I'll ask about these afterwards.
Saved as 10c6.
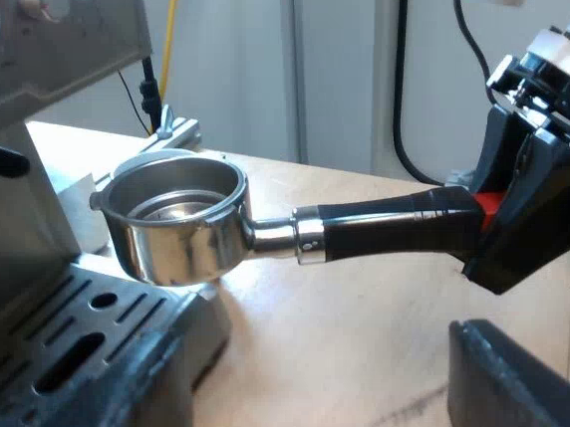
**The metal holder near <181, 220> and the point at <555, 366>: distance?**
Approximately 12.7 inches.

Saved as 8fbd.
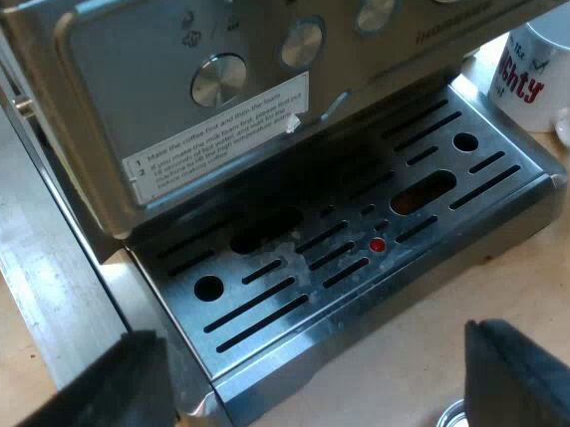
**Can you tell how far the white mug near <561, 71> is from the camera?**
Approximately 18.6 inches.

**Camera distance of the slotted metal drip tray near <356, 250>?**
Approximately 15.9 inches.

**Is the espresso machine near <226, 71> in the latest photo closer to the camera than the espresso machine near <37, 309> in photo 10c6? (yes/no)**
Yes.

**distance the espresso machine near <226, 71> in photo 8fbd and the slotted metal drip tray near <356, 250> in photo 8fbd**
Approximately 9.4 inches.

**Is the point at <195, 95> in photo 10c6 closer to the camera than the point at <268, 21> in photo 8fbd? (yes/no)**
No.

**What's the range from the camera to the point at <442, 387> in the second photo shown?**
Approximately 16.1 inches.

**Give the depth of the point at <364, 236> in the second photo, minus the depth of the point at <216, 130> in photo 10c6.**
-45.5 inches.

